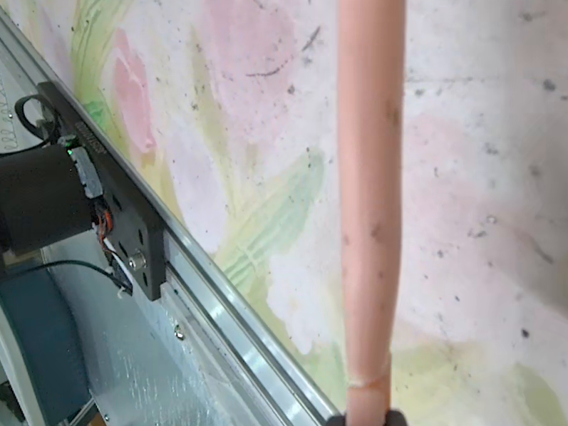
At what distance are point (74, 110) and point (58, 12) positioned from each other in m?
0.070

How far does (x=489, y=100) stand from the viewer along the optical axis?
99mm

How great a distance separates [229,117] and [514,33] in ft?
0.423

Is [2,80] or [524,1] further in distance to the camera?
[2,80]

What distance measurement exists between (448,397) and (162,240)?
0.708 ft

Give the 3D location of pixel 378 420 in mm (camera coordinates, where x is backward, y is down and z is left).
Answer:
(-86, 34, -17)

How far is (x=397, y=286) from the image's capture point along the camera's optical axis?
8.3 centimetres

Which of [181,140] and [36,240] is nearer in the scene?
[181,140]

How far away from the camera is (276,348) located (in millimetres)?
235

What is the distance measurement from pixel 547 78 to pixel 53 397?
808 mm

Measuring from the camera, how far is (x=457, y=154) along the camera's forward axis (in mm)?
112

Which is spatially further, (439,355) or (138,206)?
(138,206)

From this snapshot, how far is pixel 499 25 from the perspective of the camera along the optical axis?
9.2 cm

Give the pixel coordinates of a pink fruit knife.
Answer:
(368, 82)

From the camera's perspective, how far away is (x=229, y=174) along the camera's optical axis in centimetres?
21.6

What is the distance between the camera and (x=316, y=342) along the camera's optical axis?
20.2cm

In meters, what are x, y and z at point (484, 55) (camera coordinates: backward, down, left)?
(-0.097, -0.032, -0.044)

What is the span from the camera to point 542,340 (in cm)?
11.0
